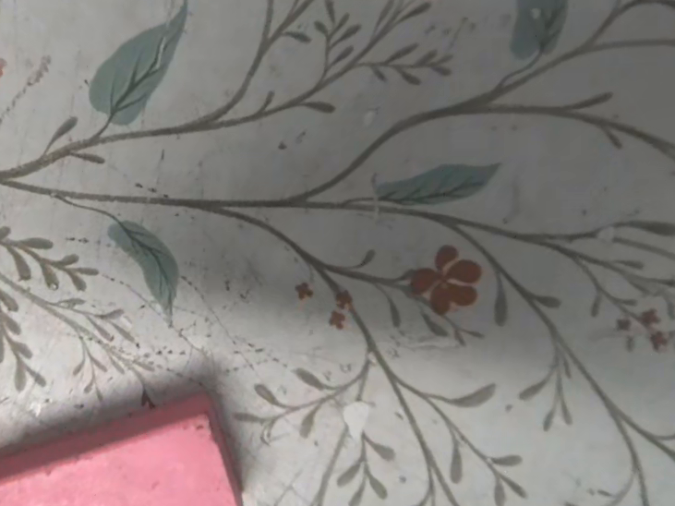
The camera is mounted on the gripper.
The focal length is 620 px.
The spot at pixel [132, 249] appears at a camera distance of 0.15 m.
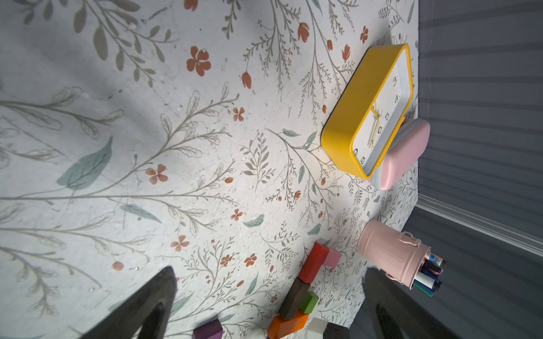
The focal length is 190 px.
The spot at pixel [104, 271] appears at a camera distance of 0.13 m.
